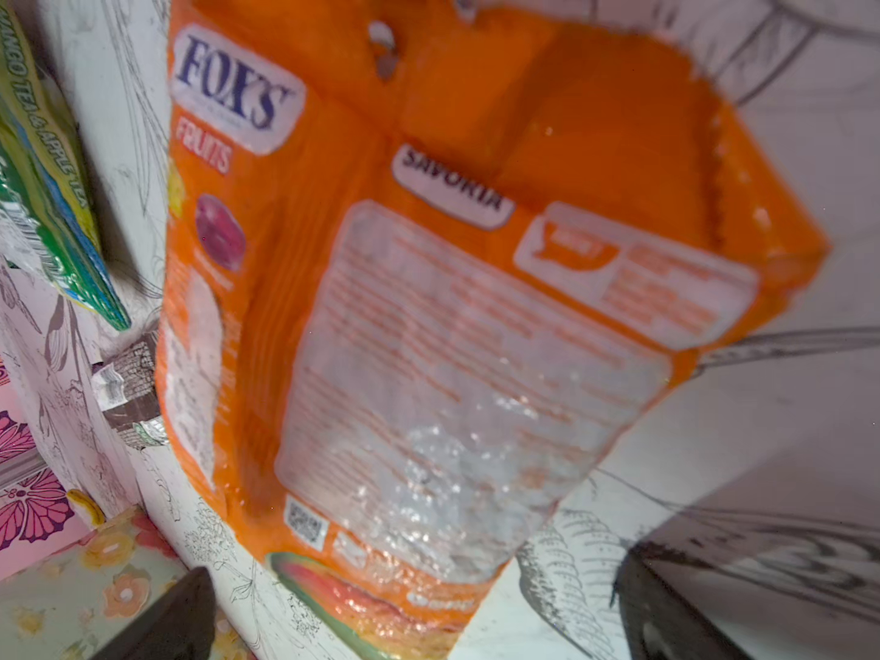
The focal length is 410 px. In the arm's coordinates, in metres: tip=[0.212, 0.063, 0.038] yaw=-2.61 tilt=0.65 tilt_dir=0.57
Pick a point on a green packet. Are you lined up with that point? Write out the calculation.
Green packet: pixel (2, 123)
Going straight down, the gripper lands at: (410, 590)
Error right in the image ≈ -0.174 m
Error up in the image ≈ 0.089 m
Image right, in the arm's axes = (cos(yaw), sin(yaw)) = (cos(-2.61), sin(-2.61)) = (-0.862, -0.507)
Image up, in the arm's axes = (-sin(yaw), cos(yaw)) = (0.507, -0.862)
Move = error right × image right + error up × image up = -0.174 × (-0.862, -0.507) + 0.089 × (0.507, -0.862) = (0.195, 0.011) m
Target = tip + move = (0.212, 0.063) + (0.195, 0.011) = (0.407, 0.074) m
Length of the move = √(0.195² + 0.011²) = 0.195 m
Lined up (within 0.02 m)? 0.195 ≥ 0.02, so no
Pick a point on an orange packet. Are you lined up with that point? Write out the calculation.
Orange packet: pixel (472, 241)
Going straight down, the gripper lands at: (410, 590)
Error right in the image ≈ 0.005 m
Error up in the image ≈ 0.074 m
Image right, in the arm's axes = (cos(yaw), sin(yaw)) = (cos(-2.61), sin(-2.61)) = (-0.862, -0.507)
Image up, in the arm's axes = (-sin(yaw), cos(yaw)) = (0.507, -0.862)
Move = error right × image right + error up × image up = 0.005 × (-0.862, -0.507) + 0.074 × (0.507, -0.862) = (0.033, -0.066) m
Target = tip + move = (0.212, 0.063) + (0.033, -0.066) = (0.245, -0.003) m
Length of the move = √(0.033² + (-0.066)²) = 0.074 m
Lined up (within 0.02 m)? 0.074 ≥ 0.02, so no
